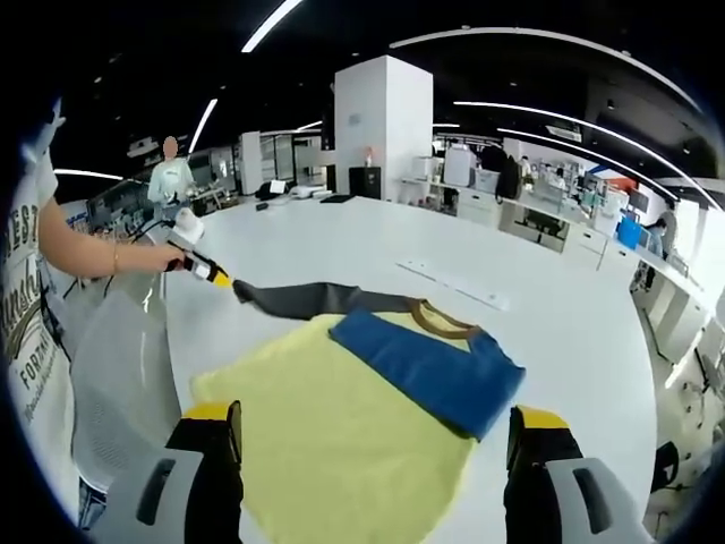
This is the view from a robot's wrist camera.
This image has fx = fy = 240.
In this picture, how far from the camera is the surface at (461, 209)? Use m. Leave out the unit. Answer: 2.254
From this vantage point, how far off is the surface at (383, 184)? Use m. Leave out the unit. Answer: 2.721
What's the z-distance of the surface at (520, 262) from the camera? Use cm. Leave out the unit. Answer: 66.7
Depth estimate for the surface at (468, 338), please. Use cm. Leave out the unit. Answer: 38.3
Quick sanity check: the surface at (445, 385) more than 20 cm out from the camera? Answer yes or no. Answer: yes
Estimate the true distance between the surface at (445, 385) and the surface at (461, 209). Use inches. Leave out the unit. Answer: 92.6
